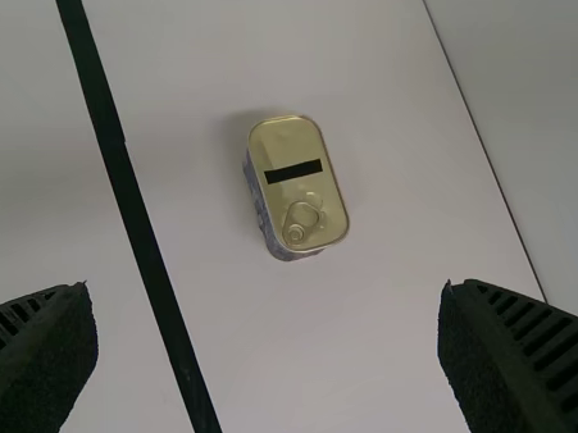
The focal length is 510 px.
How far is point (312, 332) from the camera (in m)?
0.39
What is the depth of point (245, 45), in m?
0.42
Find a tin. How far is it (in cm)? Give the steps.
Position in the image: (297, 181)
Edges: (269, 118), (314, 254)
Apparent size = √((314 − 269)² + (254 − 118)²) = 143 px
Real size ≈ 10.4 cm
Distance = focal length × real size / apparent size = 510 × 10.4 / 143 = 37.1 cm
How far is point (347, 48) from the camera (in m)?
0.45
